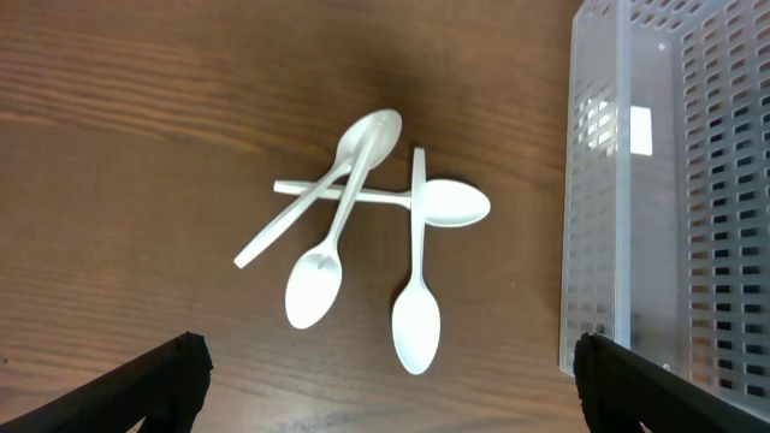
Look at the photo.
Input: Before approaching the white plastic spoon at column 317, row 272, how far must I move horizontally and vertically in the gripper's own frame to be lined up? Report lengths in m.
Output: Left 0.051 m / down 0.090 m
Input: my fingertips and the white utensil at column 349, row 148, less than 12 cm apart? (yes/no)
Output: No
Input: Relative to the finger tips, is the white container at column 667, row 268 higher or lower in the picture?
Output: Higher
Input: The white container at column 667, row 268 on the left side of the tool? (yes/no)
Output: No
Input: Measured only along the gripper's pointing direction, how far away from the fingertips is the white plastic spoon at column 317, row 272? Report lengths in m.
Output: ~0.168 m
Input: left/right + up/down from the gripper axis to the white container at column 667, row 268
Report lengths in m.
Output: Right 0.236 m / down 0.110 m
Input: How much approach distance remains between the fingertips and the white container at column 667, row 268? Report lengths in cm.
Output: ~20.3 cm
